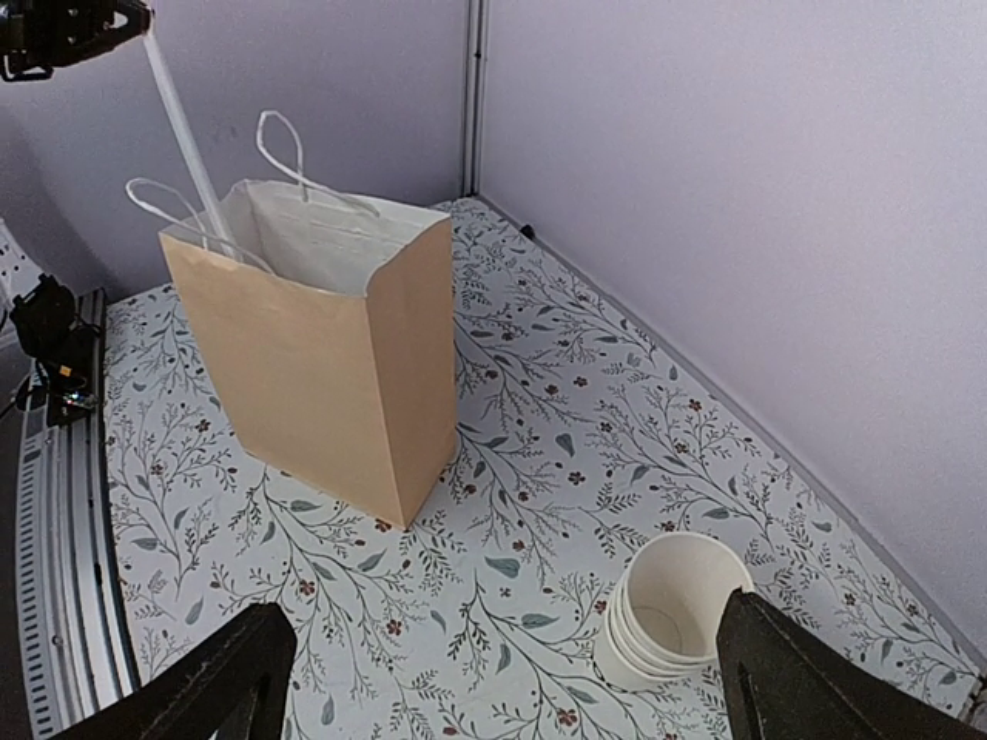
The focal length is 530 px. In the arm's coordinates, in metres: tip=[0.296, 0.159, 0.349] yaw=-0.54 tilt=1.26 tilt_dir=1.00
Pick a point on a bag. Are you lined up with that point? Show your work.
Bag: at (324, 363)
Going straight down, the gripper lands: below the image
Gap right in the image ≈ -0.107 m
Gap up in the image ≈ 0.220 m
Image right, in the arm's axes = (cos(yaw), sin(yaw)) = (cos(-0.54), sin(-0.54)) = (0.858, -0.514)
Image up, in the arm's axes = (-sin(yaw), cos(yaw)) = (0.514, 0.858)
Move = gap right × image right + gap up × image up = -0.107 × (0.858, -0.514) + 0.220 × (0.514, 0.858) = (0.021, 0.244) m
Target = tip + move = (0.296, 0.159) + (0.021, 0.244) = (0.317, 0.403) m
Distance to move = √(0.021² + 0.244²) = 0.245 m
Lined up (within 0.02 m)? 0.245 ≥ 0.02, so no
